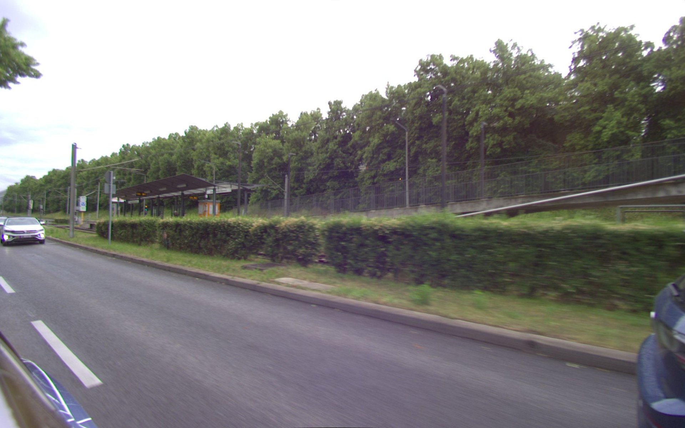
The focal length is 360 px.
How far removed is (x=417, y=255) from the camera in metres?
7.07

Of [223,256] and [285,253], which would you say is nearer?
[285,253]

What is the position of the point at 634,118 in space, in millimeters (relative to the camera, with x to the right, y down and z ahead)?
(22787, -7009, 27304)

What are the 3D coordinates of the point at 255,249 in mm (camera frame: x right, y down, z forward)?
(-2692, 1187, 11708)

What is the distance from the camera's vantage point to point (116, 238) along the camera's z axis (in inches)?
812

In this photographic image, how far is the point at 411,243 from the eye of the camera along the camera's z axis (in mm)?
7315

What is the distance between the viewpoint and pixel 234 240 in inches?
451

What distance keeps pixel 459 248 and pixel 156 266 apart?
8.43 meters

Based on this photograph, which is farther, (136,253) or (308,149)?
(308,149)

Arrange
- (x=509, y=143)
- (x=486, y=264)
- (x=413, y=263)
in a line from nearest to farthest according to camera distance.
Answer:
(x=486, y=264) → (x=413, y=263) → (x=509, y=143)

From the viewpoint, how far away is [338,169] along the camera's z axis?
46077 mm

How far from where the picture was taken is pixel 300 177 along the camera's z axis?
173 feet

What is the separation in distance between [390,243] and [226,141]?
208 ft

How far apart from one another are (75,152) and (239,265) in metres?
19.1

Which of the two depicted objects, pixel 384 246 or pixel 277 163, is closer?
pixel 384 246

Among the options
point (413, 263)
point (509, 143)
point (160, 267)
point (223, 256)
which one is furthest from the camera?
point (509, 143)

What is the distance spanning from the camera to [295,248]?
9730 millimetres

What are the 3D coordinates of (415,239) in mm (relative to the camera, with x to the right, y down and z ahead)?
(1692, 557, 7691)

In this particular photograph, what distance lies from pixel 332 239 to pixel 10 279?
8.02 meters

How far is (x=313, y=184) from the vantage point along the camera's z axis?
5081 cm

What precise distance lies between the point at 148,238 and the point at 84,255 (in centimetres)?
337

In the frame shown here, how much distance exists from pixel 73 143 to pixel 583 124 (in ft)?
128

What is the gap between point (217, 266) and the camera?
9.81m
